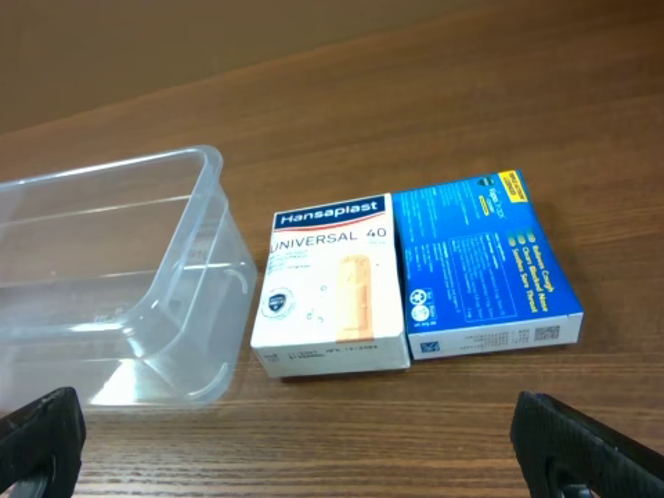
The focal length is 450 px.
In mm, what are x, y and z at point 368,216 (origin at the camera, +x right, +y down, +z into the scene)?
(22, -20, 276)

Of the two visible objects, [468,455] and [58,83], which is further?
[58,83]

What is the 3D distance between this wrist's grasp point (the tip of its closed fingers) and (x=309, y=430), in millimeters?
154

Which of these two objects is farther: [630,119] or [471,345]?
[630,119]

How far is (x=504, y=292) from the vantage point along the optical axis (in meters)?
0.23

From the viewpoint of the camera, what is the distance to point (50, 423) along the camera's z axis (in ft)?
0.26

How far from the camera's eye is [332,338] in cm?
22.4

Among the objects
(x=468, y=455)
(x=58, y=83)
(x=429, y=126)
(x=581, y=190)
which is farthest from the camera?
(x=58, y=83)

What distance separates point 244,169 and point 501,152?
225 millimetres

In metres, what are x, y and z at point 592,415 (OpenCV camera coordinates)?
(0.119, 0.076, 0.209)

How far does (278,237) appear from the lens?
28.1cm

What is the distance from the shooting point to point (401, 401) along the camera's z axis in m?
0.23

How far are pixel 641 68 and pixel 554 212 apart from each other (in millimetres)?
182

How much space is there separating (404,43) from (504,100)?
17.6 centimetres

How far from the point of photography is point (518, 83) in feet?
1.32

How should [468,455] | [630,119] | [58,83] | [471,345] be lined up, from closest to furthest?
[468,455] → [471,345] → [630,119] → [58,83]

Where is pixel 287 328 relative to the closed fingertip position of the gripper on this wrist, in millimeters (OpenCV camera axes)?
(-19, 7, 138)

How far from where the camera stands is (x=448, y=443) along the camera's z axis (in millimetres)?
216

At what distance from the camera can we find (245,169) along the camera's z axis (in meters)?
0.42

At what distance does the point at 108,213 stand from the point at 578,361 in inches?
11.92

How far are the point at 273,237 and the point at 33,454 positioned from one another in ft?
0.70

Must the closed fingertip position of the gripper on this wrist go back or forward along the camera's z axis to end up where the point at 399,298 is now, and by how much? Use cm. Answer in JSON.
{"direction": "forward", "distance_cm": 13.6}

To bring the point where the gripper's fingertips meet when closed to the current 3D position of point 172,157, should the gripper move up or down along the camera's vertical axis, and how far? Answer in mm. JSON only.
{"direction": "up", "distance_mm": 91}

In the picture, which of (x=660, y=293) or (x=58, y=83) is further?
(x=58, y=83)

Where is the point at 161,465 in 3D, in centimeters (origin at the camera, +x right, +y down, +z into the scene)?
(-9.4, 11.9, 24.2)

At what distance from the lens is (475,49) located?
466 mm

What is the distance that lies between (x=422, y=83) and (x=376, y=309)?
0.30m
